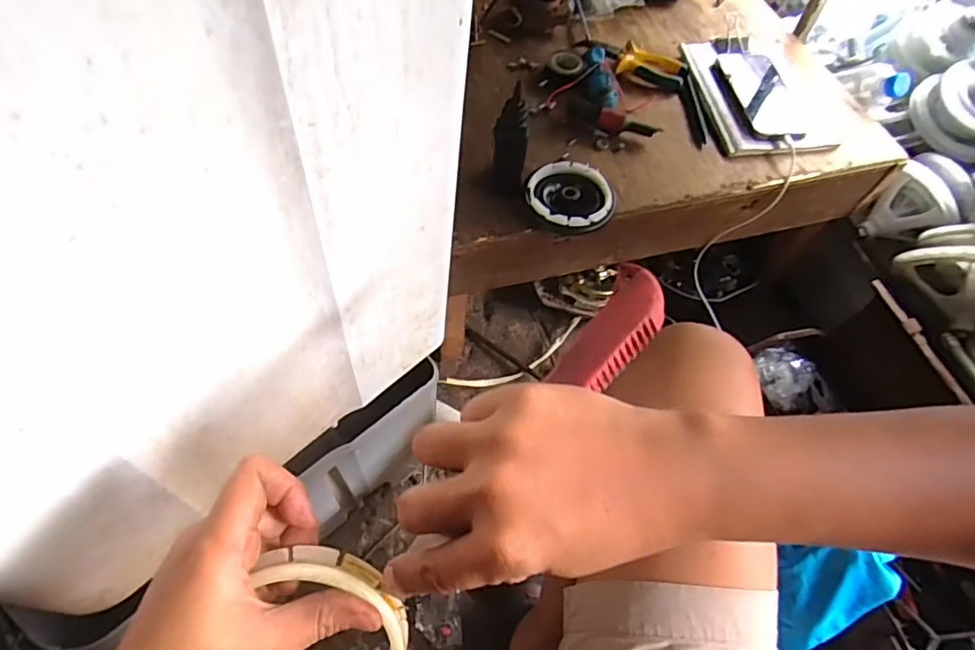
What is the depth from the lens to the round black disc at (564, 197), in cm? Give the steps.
Opposite edges: (524, 197), (615, 197)
Actual size across the line of sight ≈ 10.7 cm
Size in pixels = 615 - 524 = 91 px
Focal length ≈ 560 px
Depth = focal length * actual size / size in pixels = 560 * 10.7 / 91 = 65.8 cm
